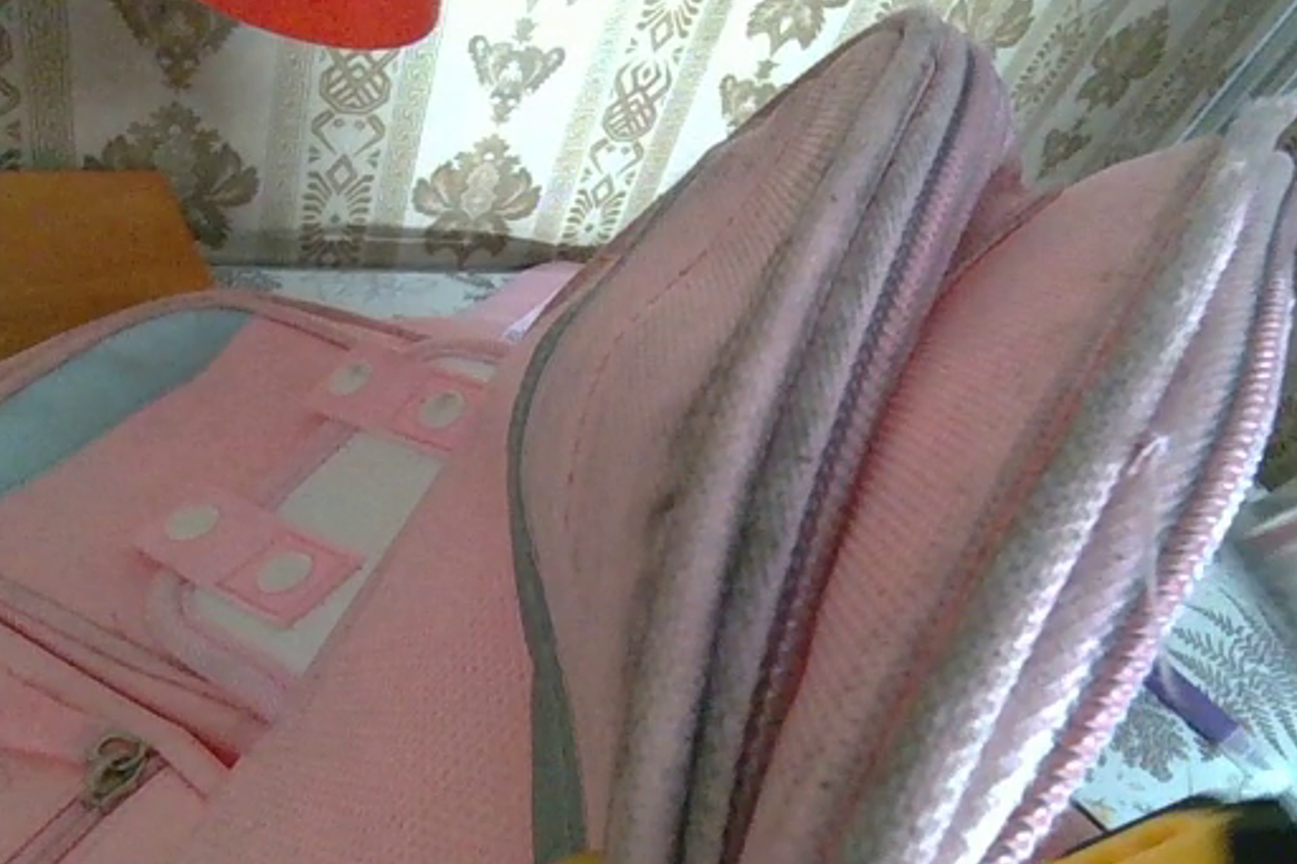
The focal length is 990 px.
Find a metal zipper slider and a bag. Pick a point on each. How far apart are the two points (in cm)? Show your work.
Metal zipper slider: at (117, 761), depth ~ 21.8 cm
Bag: at (766, 584), depth ~ 6.4 cm
Gap in the image plane ~ 13.6 cm
Depth gap = 21.8 - 6.4 = 15.4 cm
Straight-line distance = sqrt(gap in the image plane**2 + depth gap**2) = sqrt(13.6**2 + 15.4**2) = 20.5 cm
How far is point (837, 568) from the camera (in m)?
0.064
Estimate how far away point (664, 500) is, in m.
0.070
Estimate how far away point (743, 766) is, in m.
0.062
